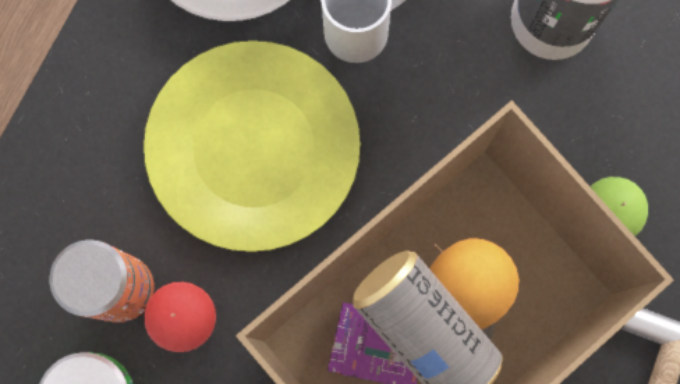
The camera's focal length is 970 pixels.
Input: Which has the lower depth value, the can located at (x=101, y=281) or the plate located at (x=251, y=146)?
Output: The can.
Input: Tell me the distance between the camera and the surface at (x=506, y=176).
Output: ~967 mm.
Input: Camera distance of the surface at (x=102, y=291)?
Output: ~834 mm.
Input: What's the camera's distance to the surface at (x=532, y=244)?
Output: ~955 mm.
Input: Range to the surface at (x=187, y=295)?
Output: ~899 mm.
Input: what depth is the surface at (x=271, y=67) at
Output: ~981 mm.
Input: Need depth of the surface at (x=38, y=301) from the camera.
Output: ~955 mm.
Input: I need to know if the surface at (x=520, y=212) is closer than 2000 mm to the camera. (Y/N)
Output: Y.
